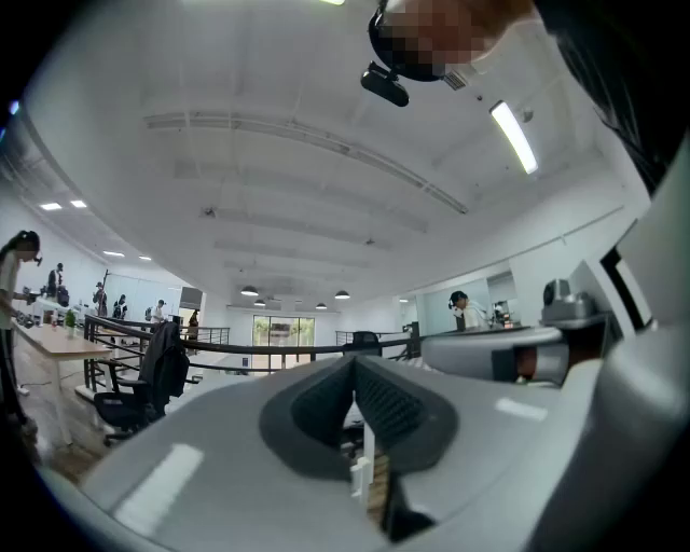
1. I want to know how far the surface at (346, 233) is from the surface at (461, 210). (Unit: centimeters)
264.1 cm.
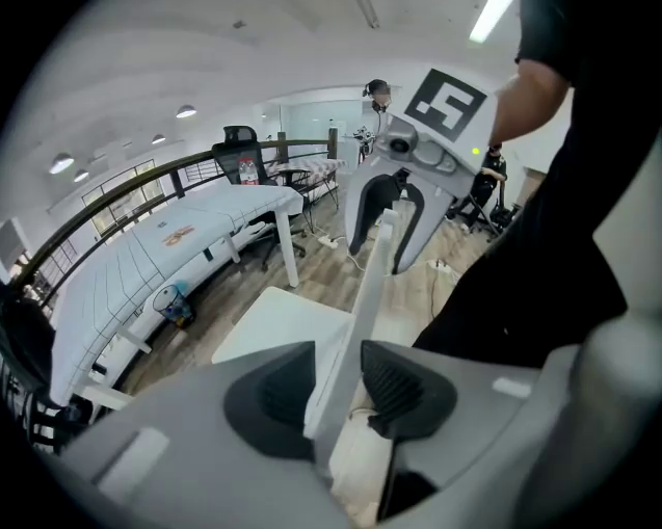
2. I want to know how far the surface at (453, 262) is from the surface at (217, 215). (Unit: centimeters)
210.9 cm.
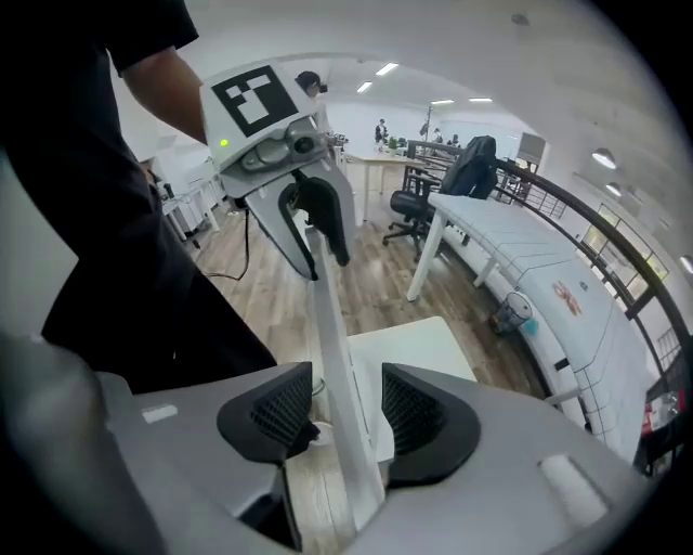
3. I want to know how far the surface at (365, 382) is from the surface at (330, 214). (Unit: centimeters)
49.6 cm.
